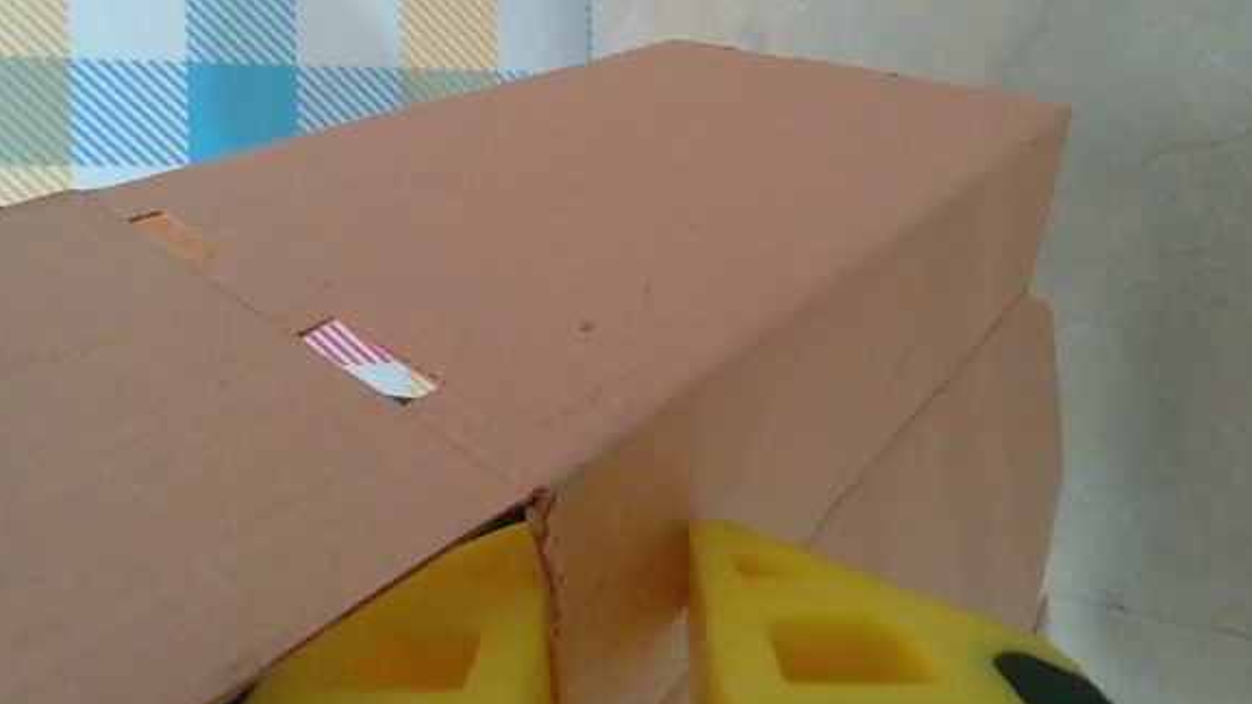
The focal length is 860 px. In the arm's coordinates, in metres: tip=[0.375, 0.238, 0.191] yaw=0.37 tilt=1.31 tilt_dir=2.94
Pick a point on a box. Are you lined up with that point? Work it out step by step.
Box: at (642, 264)
Where the gripper would land if lowered vertically: right of the picture
Offset right in the picture ~ -0.011 m
Offset up in the picture ~ 0.033 m
Picture right, in the arm's axes = (cos(yaw), sin(yaw)) = (cos(0.37), sin(0.37)) = (0.932, 0.362)
Picture up, in the arm's axes = (-sin(yaw), cos(yaw)) = (-0.362, 0.932)
Move = offset right * picture right + offset up * picture up = -0.011 * (0.932, 0.362) + 0.033 * (-0.362, 0.932) = (-0.022, 0.027) m
New position = tip + move = (0.375, 0.238) + (-0.022, 0.027) = (0.353, 0.265) m
Length of the move = sqrt((-0.022)**2 + 0.027**2) = 0.035 m
Lined up (within 0.02 m)? 0.035 >= 0.02, so no
